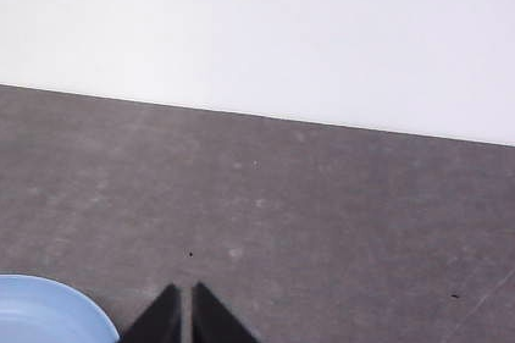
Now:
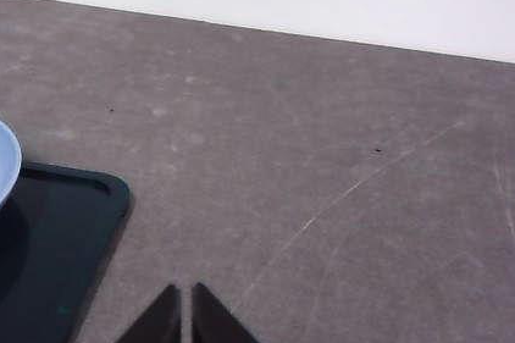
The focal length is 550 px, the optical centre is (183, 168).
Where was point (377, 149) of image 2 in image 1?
[455, 294]
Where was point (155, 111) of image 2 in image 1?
[232, 252]
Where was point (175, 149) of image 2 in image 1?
[257, 306]
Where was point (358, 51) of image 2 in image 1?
[421, 148]
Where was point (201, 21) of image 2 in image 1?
[262, 116]
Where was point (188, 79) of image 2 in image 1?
[258, 204]
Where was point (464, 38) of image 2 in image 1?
out of view
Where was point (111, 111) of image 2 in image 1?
[191, 256]
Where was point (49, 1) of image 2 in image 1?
[114, 101]
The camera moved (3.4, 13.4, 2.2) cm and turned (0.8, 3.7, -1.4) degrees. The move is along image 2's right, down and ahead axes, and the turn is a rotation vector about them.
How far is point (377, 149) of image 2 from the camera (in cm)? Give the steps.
Match in image 1: (455, 294)
Lens distortion: small
Corrected for the turn = (455, 294) rotated by (-0.8, -3.7, 1.4) degrees = (410, 304)
Parallax in y = 304 − 149 = 155 px
Pixels from centre = 304 − 168 = 136 px
Depth = (focal length × move down − pixels from centre × move ahead) ÷ parallax = (550 × 13.4 − 136 × 2.2) ÷ 155 = (7370 − 299.2) ÷ 155 = 7070.8 ÷ 155 = 45.6 cm
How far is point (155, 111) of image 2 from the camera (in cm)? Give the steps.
Match in image 1: (232, 252)
Lens distortion: small
Corrected for the turn = (232, 252) rotated by (-0.8, -3.7, 1.4) degrees = (194, 260)
Parallax in y = 260 − 111 = 149 px
Pixels from centre = 260 − 168 = 92 px
Depth = (focal length × move down − pixels from centre × move ahead) ÷ parallax = (550 × 13.4 − 92 × 2.2) ÷ 149 = (7370 − 202.4) ÷ 149 = 7167.6 ÷ 149 = 48.1 cm
